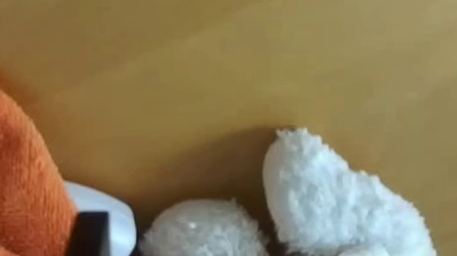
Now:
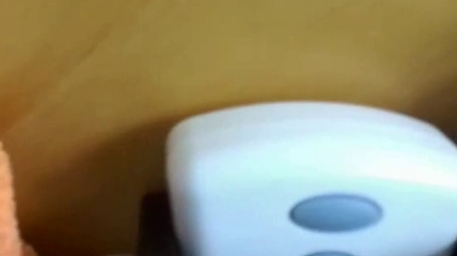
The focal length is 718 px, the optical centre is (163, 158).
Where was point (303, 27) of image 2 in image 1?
[80, 150]
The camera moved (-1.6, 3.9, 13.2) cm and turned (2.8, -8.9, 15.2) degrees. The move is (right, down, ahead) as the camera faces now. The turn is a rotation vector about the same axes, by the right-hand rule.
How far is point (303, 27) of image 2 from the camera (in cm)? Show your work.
Match in image 1: (80, 150)
Lens distortion: small
Without the rotation = (80, 150) rotated by (-2.8, 8.9, -15.2) degrees = (196, 192)
Parallax in y = 192 - 27 = 165 px
Pixels from centre = 192 - 158 = 34 px
Depth = (focal length * move down - pixels from centre * move ahead) / parallax = (718 * 3.9 - 34 * 13.2) / 165 = (2800.2 - 448.8) / 165 = 2351.4 / 165 = 14.3 cm
